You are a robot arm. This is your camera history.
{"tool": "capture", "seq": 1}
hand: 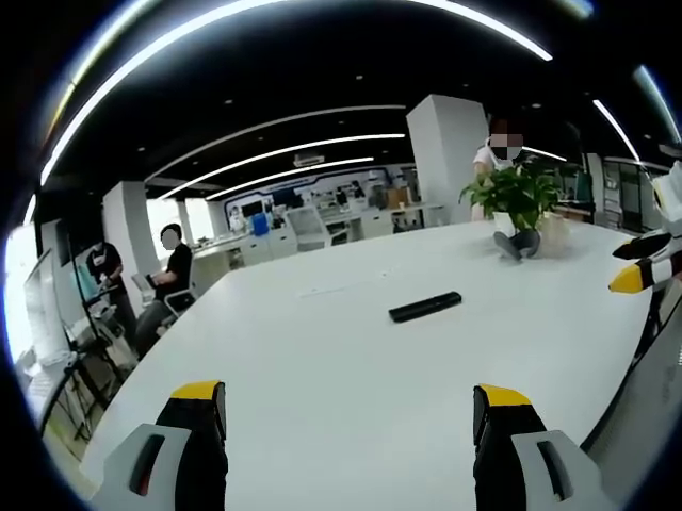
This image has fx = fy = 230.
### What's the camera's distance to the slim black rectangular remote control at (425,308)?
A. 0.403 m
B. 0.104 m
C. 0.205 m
A

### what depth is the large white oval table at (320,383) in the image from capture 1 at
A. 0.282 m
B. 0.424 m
A

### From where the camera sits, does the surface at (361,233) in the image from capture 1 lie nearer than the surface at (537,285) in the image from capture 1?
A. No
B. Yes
A

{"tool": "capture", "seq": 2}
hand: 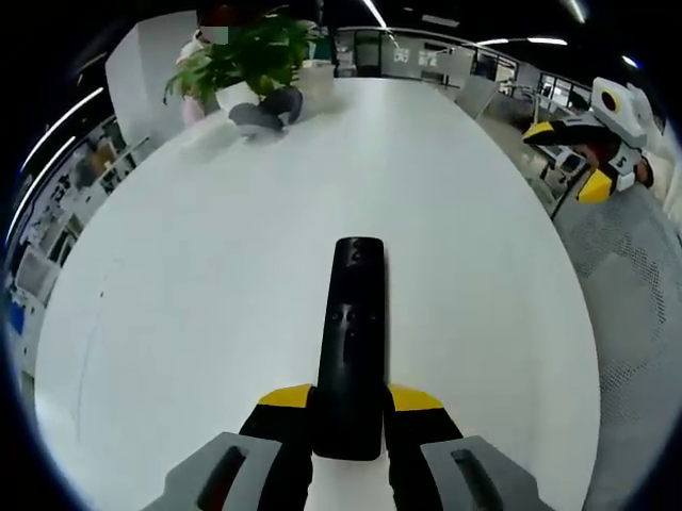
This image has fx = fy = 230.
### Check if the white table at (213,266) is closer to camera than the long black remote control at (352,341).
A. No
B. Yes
A

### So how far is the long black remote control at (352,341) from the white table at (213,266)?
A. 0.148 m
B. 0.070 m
A

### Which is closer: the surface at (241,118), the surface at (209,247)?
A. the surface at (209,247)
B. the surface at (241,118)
A

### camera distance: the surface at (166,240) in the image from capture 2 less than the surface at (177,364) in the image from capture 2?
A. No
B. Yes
A

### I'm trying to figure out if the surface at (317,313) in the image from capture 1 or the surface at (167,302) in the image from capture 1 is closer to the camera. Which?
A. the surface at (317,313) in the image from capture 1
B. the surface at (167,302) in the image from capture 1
A

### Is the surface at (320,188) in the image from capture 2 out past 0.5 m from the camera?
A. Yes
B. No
B

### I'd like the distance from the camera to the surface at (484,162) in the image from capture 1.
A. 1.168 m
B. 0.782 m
A

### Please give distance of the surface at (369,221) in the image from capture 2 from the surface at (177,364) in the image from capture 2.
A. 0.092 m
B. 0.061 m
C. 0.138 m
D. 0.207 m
D

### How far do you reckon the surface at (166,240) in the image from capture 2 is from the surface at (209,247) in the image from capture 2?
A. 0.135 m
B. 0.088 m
B

